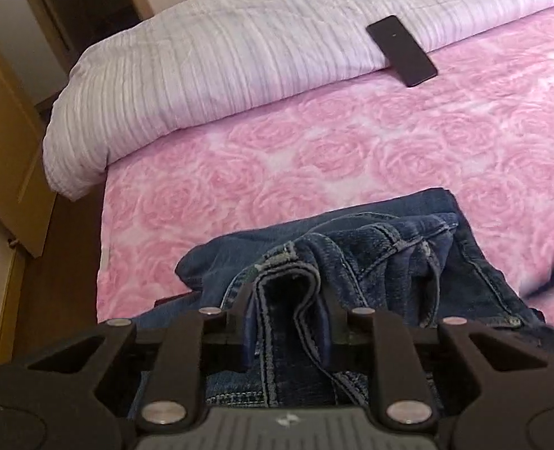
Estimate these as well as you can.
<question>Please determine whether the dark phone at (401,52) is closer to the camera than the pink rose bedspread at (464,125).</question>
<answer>No.</answer>
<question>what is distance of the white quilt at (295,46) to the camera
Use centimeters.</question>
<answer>71.1 centimetres.</answer>
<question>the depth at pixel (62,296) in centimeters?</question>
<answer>133.5 centimetres.</answer>
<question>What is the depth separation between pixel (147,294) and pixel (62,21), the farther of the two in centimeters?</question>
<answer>182.3 centimetres.</answer>
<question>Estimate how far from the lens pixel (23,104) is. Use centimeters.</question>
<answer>166.3 centimetres.</answer>
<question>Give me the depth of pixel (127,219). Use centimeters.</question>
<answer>63.9 centimetres.</answer>
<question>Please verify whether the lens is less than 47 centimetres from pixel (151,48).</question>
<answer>No.</answer>
